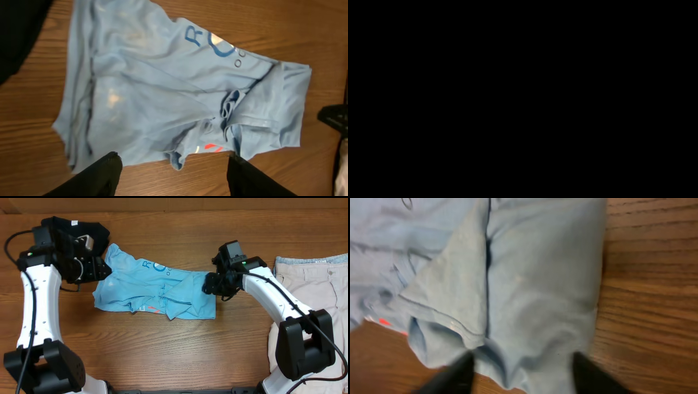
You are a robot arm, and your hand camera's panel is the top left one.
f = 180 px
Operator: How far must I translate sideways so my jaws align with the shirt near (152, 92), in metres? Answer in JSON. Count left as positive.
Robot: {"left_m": 0.034}
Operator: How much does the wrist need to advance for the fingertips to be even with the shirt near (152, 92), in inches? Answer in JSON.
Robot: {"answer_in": 7.1}
